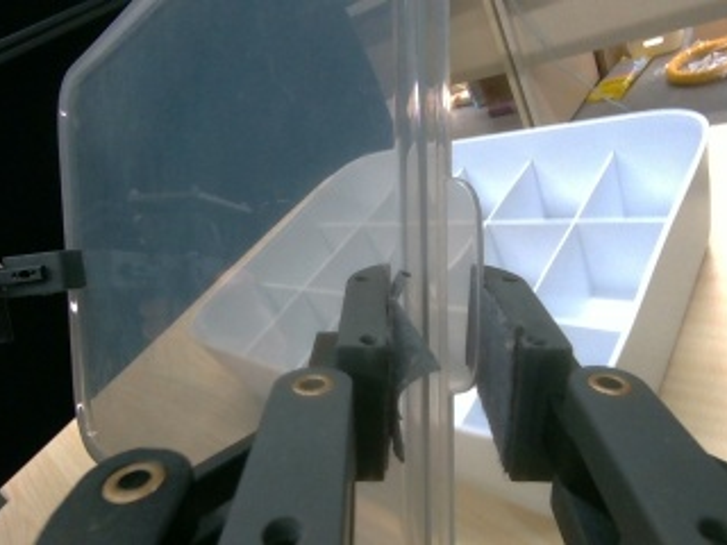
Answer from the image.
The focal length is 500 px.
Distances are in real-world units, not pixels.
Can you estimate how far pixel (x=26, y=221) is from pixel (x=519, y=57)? It's about 152.1 centimeters.
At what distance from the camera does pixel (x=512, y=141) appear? Roughly 36.9 centimeters.
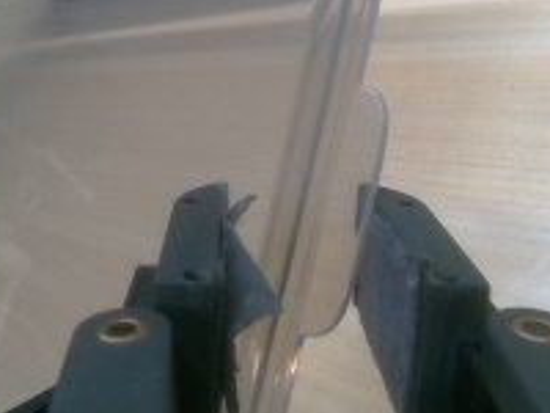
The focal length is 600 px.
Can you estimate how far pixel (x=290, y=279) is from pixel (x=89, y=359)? It's about 3.3 centimeters.
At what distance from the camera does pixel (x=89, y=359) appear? Roughly 6.3 centimeters.
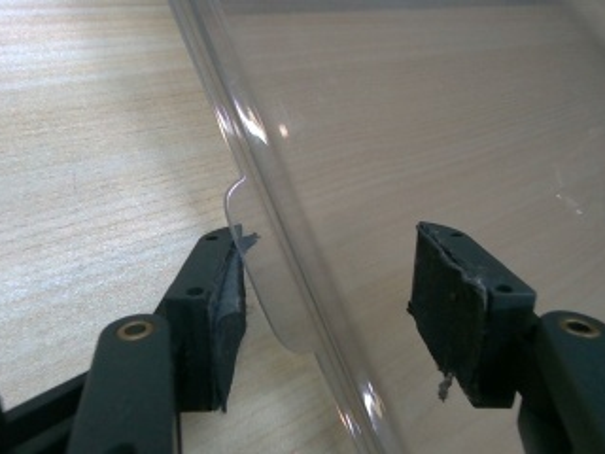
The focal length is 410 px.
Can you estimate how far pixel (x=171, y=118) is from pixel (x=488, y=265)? It's about 9.8 centimeters.
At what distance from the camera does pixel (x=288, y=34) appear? Roughly 16.1 centimeters.
